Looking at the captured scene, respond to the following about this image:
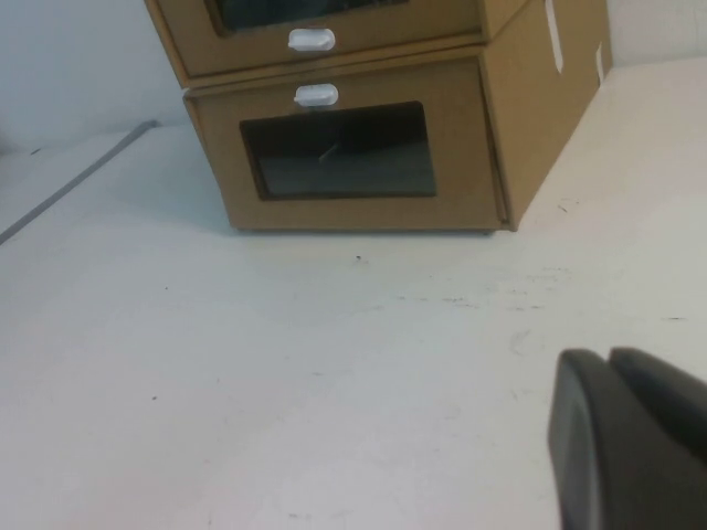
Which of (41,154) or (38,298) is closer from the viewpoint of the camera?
(38,298)

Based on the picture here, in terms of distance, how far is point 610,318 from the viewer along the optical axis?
15.80 inches

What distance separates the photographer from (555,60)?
22.67 inches

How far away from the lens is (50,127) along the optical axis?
1.28m

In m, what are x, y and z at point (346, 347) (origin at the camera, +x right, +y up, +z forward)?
(0.002, -0.046, 0.453)

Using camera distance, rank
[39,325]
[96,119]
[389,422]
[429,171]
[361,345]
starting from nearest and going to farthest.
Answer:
[389,422] < [361,345] < [429,171] < [39,325] < [96,119]

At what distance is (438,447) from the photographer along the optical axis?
352 millimetres

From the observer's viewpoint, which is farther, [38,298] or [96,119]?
[96,119]

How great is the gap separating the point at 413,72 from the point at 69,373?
1.154ft

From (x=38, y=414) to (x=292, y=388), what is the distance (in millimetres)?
201

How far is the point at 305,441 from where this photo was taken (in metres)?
0.39

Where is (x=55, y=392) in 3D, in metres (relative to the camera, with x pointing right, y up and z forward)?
(-0.219, -0.086, 0.512)

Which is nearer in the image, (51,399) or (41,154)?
(51,399)

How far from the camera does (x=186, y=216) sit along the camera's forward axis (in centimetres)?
75.5

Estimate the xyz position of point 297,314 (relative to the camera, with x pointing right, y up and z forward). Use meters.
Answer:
(-0.035, -0.027, 0.508)

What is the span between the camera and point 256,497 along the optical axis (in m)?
0.36

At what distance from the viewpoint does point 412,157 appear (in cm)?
53.0

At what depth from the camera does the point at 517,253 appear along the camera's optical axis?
0.49 m

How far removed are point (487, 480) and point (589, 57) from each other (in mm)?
502

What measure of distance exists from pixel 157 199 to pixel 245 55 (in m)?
0.34

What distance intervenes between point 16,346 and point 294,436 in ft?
1.09

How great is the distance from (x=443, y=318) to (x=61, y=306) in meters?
0.39

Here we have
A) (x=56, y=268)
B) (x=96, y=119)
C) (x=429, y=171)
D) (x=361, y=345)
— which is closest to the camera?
(x=361, y=345)
